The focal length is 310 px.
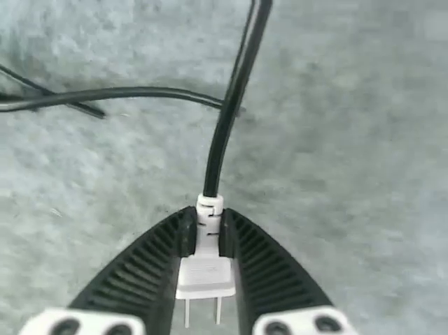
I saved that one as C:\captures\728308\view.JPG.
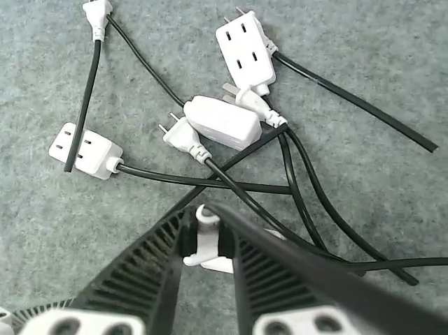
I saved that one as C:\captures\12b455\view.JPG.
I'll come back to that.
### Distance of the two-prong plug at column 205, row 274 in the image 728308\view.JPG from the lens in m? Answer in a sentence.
The two-prong plug at column 205, row 274 in the image 728308\view.JPG sits 0.132 m from the camera.

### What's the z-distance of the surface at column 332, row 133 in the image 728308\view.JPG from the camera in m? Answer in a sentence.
The z-distance from the camera to the surface at column 332, row 133 in the image 728308\view.JPG is 0.150 m.

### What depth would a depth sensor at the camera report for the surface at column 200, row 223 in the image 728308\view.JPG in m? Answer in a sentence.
The range from the camera to the surface at column 200, row 223 in the image 728308\view.JPG is 0.129 m.

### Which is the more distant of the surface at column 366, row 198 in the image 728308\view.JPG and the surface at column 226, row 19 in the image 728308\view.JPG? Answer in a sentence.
Of the two, the surface at column 366, row 198 in the image 728308\view.JPG and the surface at column 226, row 19 in the image 728308\view.JPG, the farther is the surface at column 366, row 198 in the image 728308\view.JPG.

